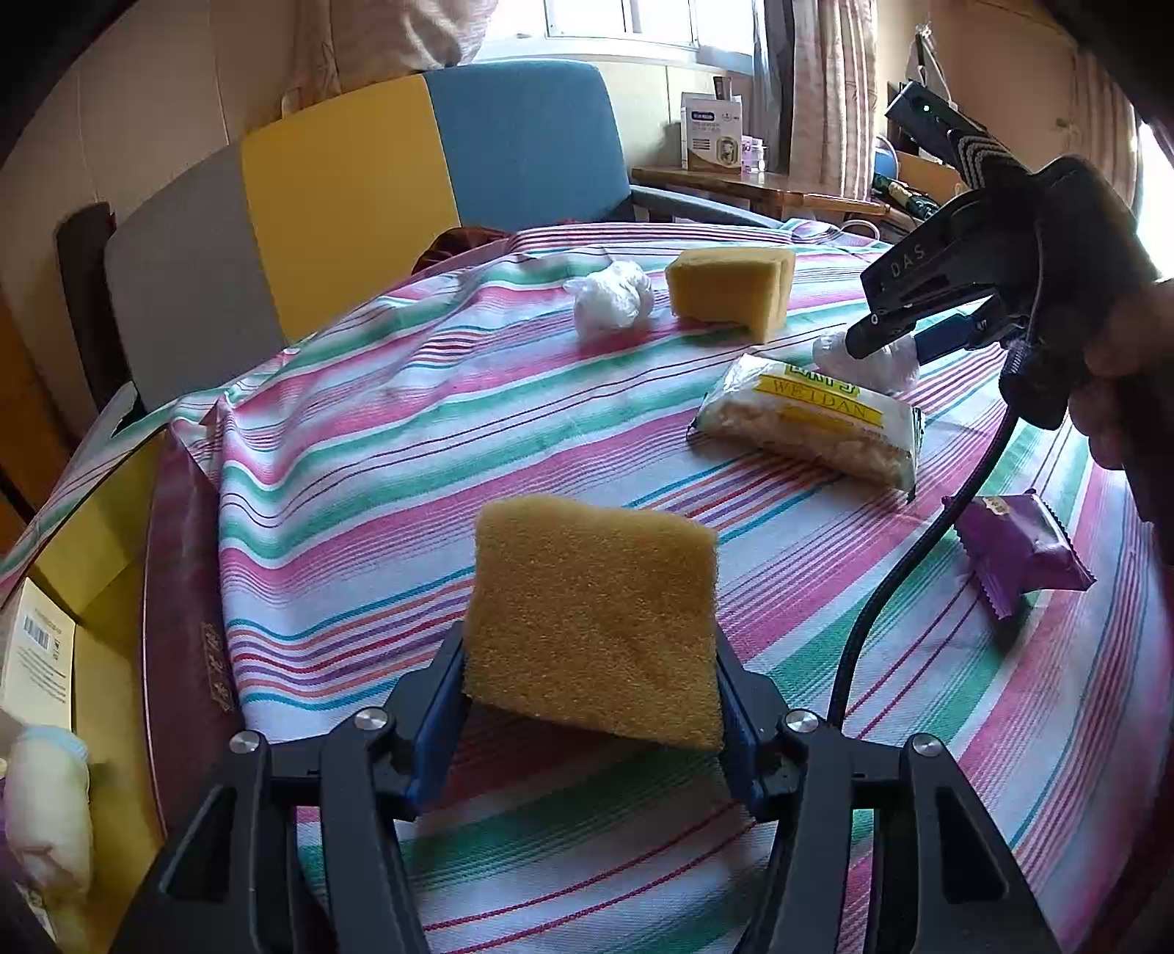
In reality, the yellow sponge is 55 millimetres wide.
